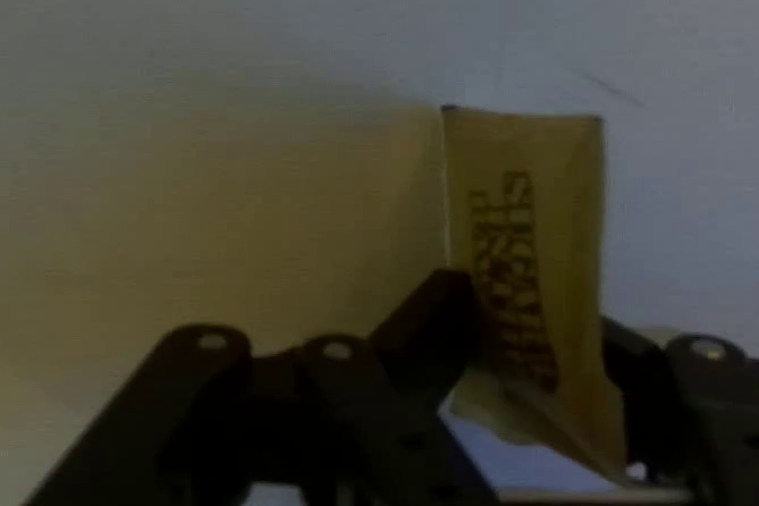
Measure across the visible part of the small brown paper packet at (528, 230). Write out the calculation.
Physical size: about 5.6 cm
Opposite edges: (520, 115), (543, 444)
Apparent size = sqrt((543 - 520)^2 + (444 - 115)^2) = 330 px
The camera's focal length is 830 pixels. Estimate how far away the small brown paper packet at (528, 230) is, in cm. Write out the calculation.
Depth = focal length * physical size / apparent size = 830 * 5.6 / 330 = 14.1 cm
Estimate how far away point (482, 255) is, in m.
0.14
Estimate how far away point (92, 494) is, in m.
0.09
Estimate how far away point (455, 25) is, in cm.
15.6
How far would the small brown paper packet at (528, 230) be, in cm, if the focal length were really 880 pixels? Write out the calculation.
Depth = focal length * physical size / apparent size = 880 * 5.6 / 330 = 14.9 cm
